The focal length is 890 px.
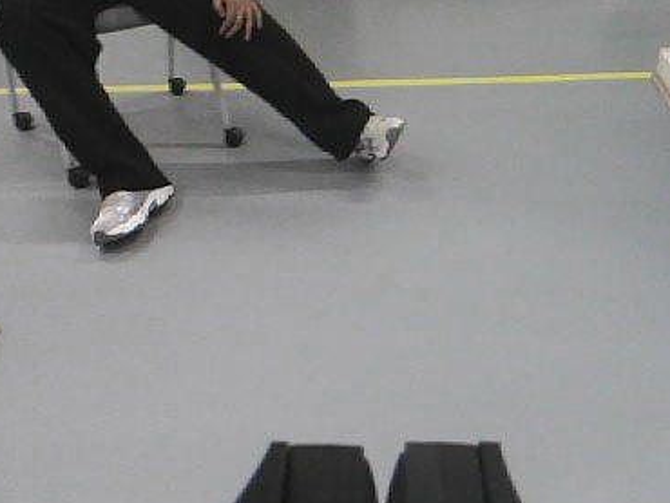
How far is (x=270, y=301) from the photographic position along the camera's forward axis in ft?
6.078

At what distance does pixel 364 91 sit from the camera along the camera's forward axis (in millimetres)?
2903

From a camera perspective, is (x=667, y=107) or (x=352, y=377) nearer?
(x=352, y=377)

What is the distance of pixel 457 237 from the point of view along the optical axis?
2.017m

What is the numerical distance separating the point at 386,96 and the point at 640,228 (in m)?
1.096

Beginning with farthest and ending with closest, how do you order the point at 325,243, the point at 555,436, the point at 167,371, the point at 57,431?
the point at 325,243 → the point at 167,371 → the point at 57,431 → the point at 555,436

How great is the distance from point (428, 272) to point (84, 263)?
2.571 ft

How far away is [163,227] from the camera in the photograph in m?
2.189

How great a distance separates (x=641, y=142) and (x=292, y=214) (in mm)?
977

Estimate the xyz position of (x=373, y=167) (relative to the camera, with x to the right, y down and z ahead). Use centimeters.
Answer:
(10.4, -22.5, 238.6)

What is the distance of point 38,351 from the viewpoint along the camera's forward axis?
1.765m

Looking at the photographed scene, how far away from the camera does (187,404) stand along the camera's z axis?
5.177ft

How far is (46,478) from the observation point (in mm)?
1445

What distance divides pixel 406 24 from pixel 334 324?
2052mm

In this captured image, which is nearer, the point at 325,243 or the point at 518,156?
the point at 325,243

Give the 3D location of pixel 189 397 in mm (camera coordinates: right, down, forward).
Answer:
(-257, 258, 1593)

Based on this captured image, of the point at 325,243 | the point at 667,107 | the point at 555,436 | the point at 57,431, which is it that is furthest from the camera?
the point at 667,107

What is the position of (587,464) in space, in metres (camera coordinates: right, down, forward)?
(0.390, 0.329, 1.356)

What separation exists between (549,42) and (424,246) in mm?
1500

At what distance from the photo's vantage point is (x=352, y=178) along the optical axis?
2338mm

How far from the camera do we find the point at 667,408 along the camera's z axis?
1.449m

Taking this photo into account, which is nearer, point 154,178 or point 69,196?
point 154,178

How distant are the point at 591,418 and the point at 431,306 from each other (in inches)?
17.19
